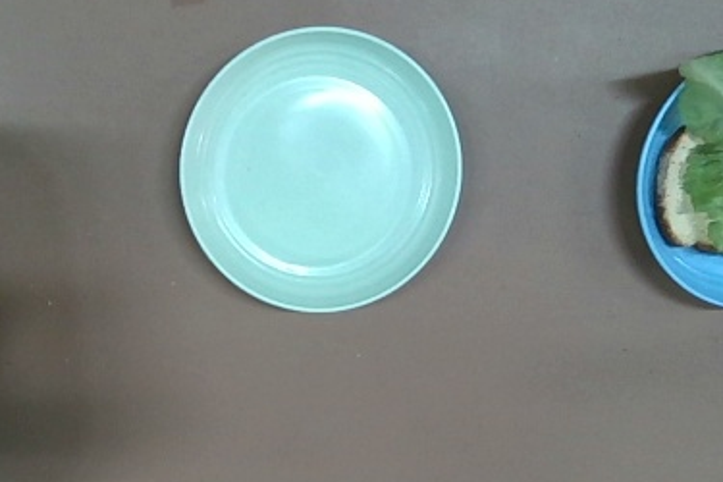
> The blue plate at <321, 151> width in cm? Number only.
19.9
